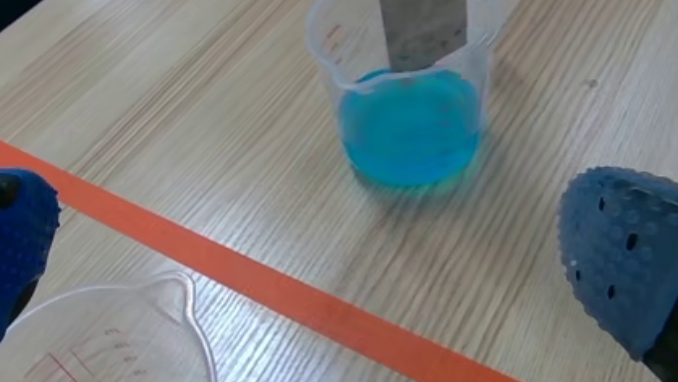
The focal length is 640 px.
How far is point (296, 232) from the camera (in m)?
0.334
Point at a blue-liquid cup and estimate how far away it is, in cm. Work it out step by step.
Position in the image: (413, 125)
Edges: (326, 81), (487, 70)
Apparent size = √((487 - 326)² + (81 - 70)²) = 161 px
Physical size ≈ 7.4 cm
Depth = focal length × physical size / apparent size = 640 × 7.4 / 161 = 29.4 cm
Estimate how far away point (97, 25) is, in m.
0.530
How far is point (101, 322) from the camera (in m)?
0.234
